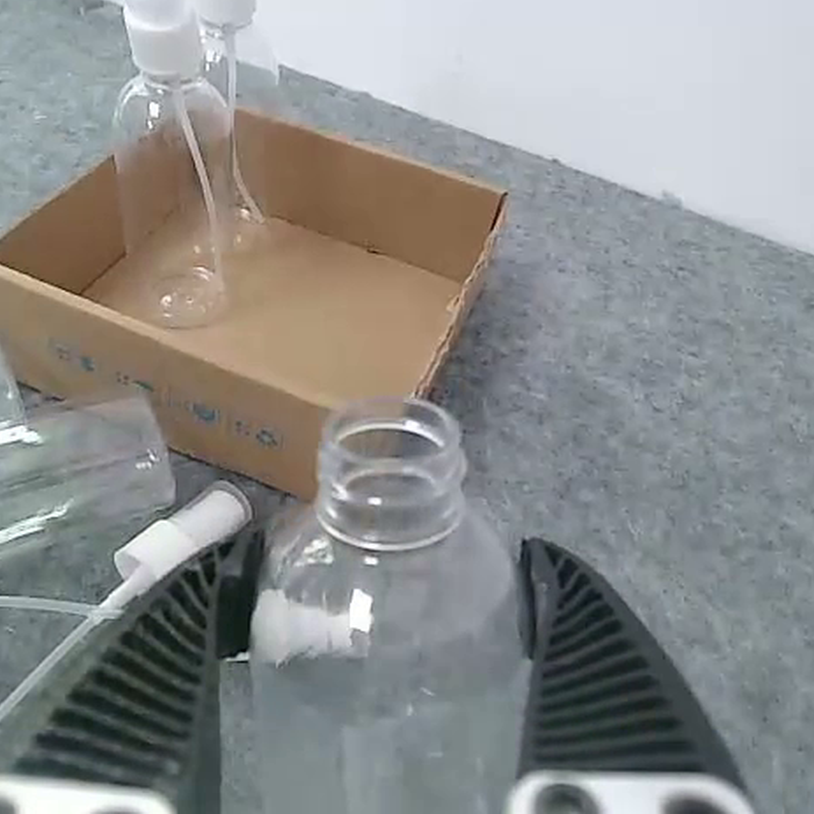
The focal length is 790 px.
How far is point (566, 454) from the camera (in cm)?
31.9
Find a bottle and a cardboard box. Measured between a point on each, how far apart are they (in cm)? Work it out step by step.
Bottle: pixel (387, 663), depth ≈ 10.8 cm
Cardboard box: pixel (348, 312), depth ≈ 35.6 cm
Offset in the image plane ≈ 7.6 cm
Depth offset = 35.6 − 10.8 = 24.8 cm
Total distance = √(offset in the image plane² + depth offset²) = √(7.6² + 24.8²) = 25.9 cm
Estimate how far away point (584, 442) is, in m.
0.33
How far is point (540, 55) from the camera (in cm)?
45.0
